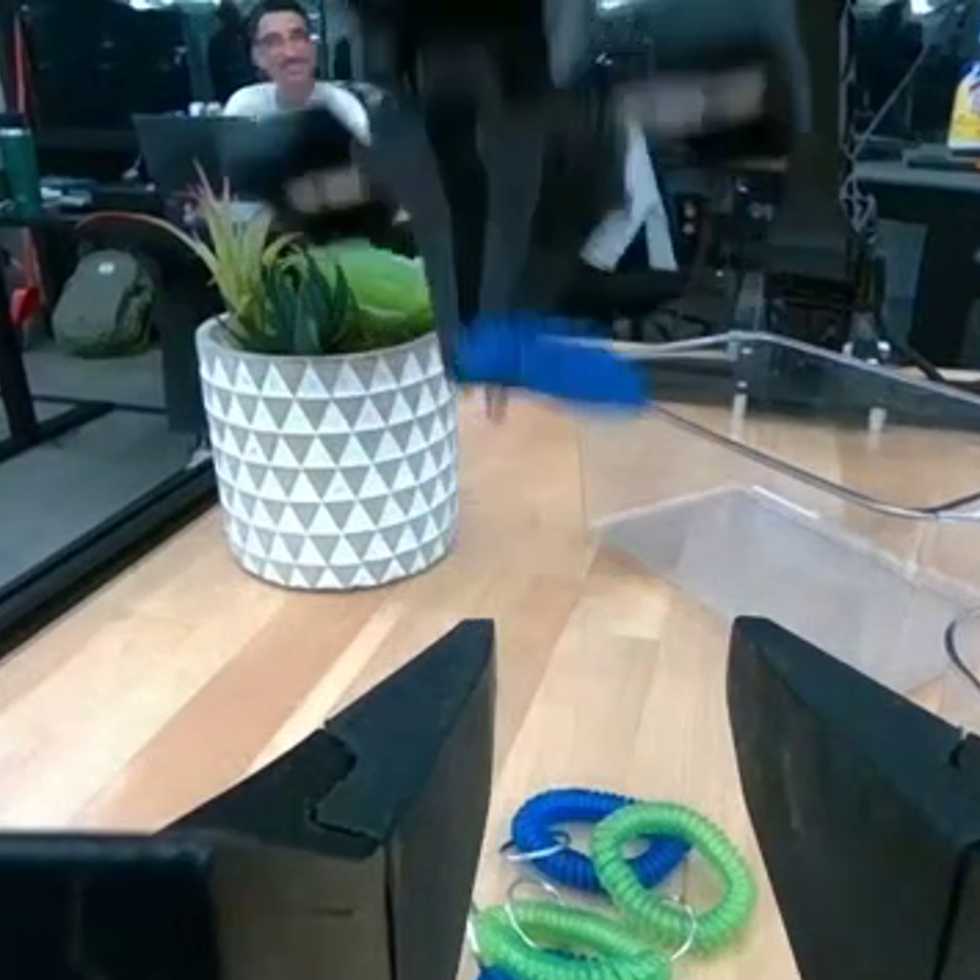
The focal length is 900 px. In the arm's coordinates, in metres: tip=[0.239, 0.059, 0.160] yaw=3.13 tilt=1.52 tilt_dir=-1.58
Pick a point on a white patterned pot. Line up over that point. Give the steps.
White patterned pot: at (327, 415)
Spot straight below the gripper: below the image
Gap right in the image: about -0.107 m
Gap up in the image: about 0.313 m
Image right, in the arm's axes = (cos(yaw), sin(yaw)) = (cos(3.13), sin(3.13)) = (-1.000, 0.012)
Image up, in the arm's axes = (-sin(yaw), cos(yaw)) = (-0.012, -1.000)
Move = gap right * image right + gap up * image up = -0.107 * (-1.000, 0.012) + 0.313 * (-0.012, -1.000) = (0.103, -0.314) m
New position = tip + move = (0.239, 0.059) + (0.103, -0.314) = (0.342, -0.255) m
Distance to move = sqrt(0.103^2 + (-0.314)^2) = 0.330 m
Lined up before moving (within 0.02 m)? 0.330 >= 0.02, so no
